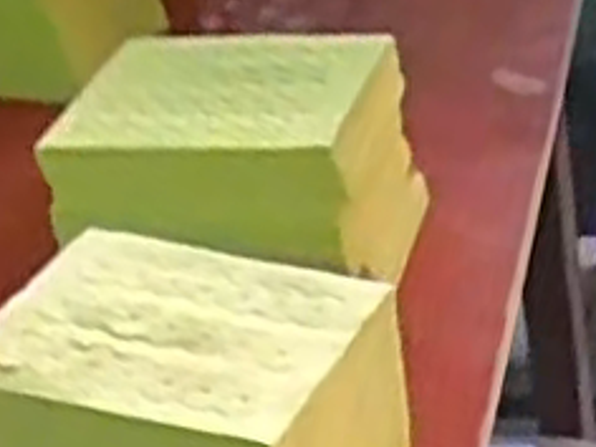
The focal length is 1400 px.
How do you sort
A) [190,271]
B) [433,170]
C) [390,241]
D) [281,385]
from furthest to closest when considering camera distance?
[433,170] → [390,241] → [190,271] → [281,385]

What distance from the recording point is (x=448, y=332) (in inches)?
28.22

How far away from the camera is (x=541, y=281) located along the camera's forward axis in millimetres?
1014

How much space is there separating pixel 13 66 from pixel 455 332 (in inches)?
17.13

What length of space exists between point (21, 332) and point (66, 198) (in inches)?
5.93

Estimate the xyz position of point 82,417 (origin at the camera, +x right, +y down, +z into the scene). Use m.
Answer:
(-0.084, 0.076, 0.561)

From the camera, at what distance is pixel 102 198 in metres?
0.734

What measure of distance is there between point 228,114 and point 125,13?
0.308 meters

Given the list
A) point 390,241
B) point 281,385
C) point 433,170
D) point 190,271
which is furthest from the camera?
point 433,170

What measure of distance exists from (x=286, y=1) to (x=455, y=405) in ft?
1.624

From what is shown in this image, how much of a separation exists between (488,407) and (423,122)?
0.751ft

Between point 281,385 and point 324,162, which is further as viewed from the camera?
point 324,162

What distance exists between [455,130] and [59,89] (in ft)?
1.021

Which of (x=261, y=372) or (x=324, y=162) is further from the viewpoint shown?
(x=324, y=162)

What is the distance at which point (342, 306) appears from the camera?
588mm

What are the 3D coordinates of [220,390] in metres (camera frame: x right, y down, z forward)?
(-0.030, 0.065, 0.555)

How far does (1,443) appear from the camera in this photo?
1.961 feet

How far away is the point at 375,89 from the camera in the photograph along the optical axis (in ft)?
2.424

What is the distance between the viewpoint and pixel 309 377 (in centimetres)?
55.8

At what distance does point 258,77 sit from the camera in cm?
73.4

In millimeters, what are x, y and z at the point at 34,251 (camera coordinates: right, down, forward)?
(-148, 16, 813)

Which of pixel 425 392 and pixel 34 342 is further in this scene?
pixel 425 392

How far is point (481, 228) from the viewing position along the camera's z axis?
2.578 feet
